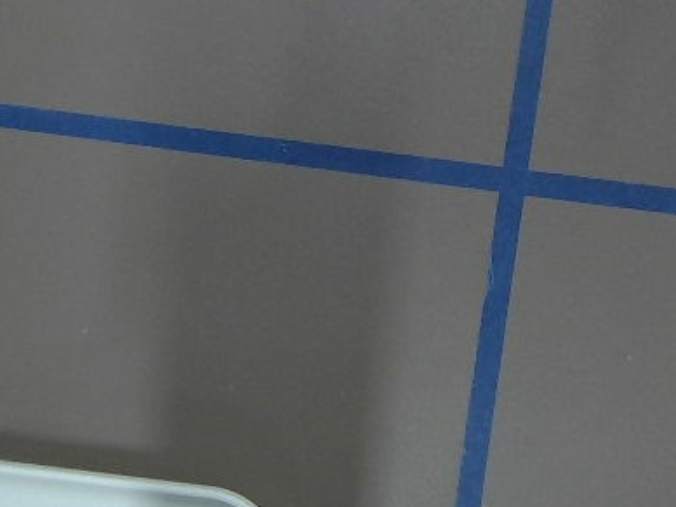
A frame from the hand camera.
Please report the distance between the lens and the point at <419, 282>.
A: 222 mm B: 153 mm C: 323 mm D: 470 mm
C
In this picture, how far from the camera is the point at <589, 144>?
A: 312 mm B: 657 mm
A
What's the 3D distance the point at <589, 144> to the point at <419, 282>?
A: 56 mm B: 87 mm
B
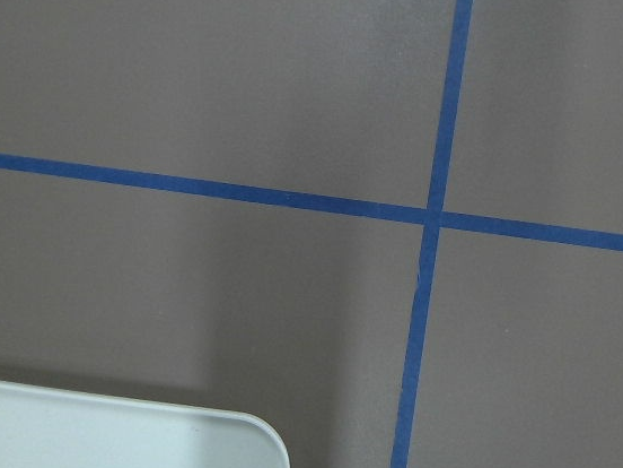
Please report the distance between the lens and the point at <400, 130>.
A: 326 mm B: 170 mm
A
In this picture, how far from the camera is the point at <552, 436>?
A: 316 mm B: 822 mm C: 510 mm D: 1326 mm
A
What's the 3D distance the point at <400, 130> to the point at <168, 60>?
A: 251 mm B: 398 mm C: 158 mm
C
